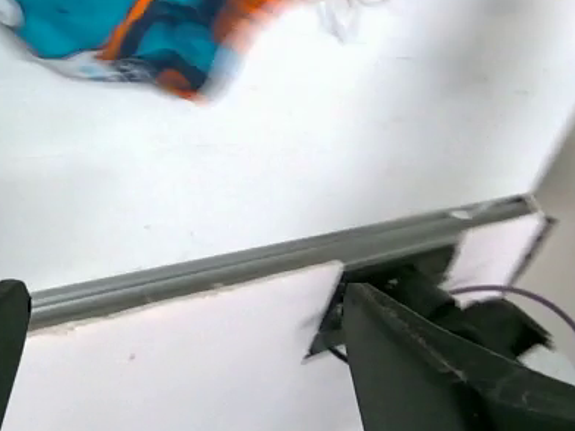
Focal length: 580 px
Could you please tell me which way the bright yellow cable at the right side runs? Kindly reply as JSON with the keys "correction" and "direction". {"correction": "The cable at the right is purple, not bright yellow.", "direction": "It curves toward the right edge of the photo."}
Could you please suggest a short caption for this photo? Blurry wrist-camera view of a white surface
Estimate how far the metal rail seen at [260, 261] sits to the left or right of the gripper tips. right 5.1 cm
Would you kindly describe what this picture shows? A blurry, tilted view shows a white surface with colorful teal and orange fabric-like material at the top, a grey rail along its edge, and dark gripper parts at the bottom corners.
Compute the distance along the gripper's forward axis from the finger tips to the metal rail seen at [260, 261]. approximately 20.0 cm
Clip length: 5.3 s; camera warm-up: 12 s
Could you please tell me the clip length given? 5.3 s
